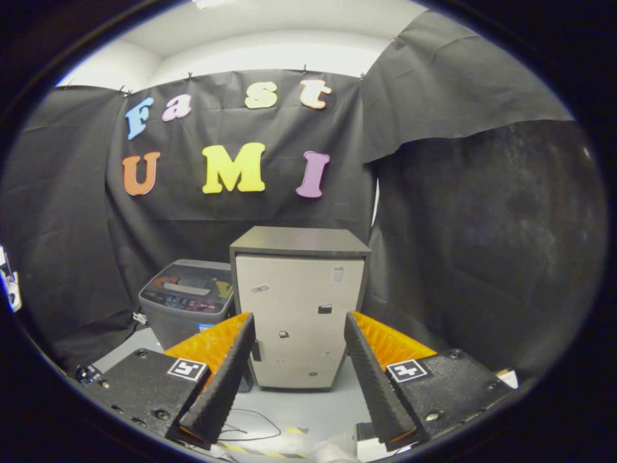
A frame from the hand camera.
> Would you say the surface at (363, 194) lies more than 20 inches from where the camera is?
Yes.
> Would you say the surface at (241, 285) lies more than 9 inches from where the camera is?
Yes.
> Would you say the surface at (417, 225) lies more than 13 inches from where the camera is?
Yes.
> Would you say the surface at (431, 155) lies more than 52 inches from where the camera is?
No.
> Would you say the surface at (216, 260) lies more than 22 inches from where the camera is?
Yes.
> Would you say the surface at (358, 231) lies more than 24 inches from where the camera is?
Yes.
